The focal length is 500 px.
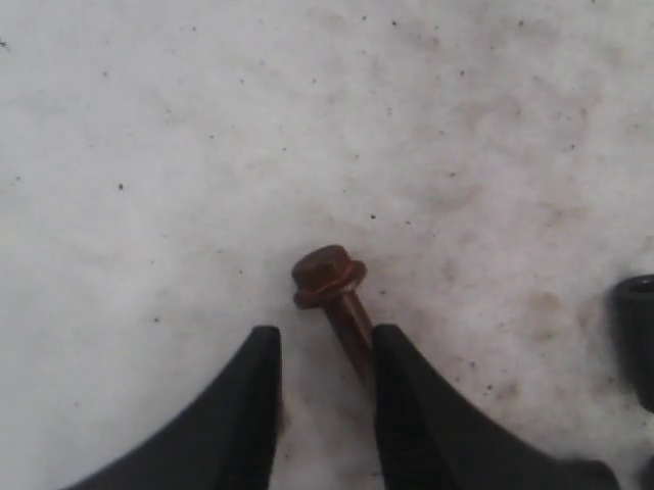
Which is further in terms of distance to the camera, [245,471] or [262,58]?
[262,58]

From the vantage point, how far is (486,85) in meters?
0.134

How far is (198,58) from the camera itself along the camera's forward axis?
0.131 m

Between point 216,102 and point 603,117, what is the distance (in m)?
0.104

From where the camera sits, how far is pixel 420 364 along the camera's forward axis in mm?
96

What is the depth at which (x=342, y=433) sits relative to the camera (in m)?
0.144

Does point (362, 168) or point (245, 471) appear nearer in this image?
point (245, 471)

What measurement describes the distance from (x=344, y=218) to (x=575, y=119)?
0.067 m

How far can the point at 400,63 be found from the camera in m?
0.133

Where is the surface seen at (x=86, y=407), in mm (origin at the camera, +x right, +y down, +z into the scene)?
(-67, 52, 141)

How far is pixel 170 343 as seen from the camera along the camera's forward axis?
0.140m

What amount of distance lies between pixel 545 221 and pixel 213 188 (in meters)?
0.091

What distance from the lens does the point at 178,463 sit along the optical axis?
6.4 centimetres

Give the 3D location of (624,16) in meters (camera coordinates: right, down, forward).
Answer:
(0.078, -0.054, 0.133)

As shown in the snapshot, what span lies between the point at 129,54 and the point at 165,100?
1.4 cm

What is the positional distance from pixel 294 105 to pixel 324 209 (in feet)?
0.095

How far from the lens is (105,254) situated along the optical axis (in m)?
0.137

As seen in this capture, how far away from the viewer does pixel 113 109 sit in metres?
0.132

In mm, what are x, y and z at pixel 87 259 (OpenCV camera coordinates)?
(-65, 10, 137)

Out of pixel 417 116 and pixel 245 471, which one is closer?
pixel 245 471
